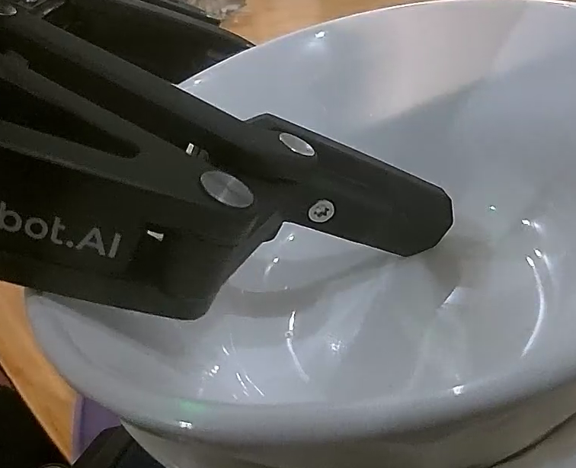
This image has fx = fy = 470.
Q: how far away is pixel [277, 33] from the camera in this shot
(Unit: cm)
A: 41.1 cm
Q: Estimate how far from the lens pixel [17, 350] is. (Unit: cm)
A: 22.2 cm
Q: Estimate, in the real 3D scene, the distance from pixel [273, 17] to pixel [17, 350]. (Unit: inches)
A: 15.2 in
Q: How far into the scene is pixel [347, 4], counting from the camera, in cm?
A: 42.8 cm
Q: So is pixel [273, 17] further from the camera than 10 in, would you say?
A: Yes
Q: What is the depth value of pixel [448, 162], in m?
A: 0.117 m
